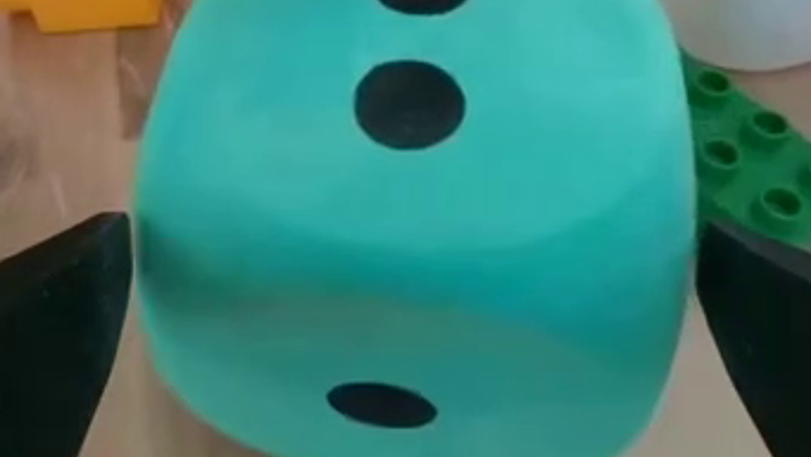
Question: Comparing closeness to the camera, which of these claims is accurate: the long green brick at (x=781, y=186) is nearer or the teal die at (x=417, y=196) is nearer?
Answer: The teal die is nearer

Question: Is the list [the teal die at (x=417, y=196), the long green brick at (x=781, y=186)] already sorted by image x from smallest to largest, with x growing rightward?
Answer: Yes

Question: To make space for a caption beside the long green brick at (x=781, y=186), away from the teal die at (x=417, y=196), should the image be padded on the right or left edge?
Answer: Right

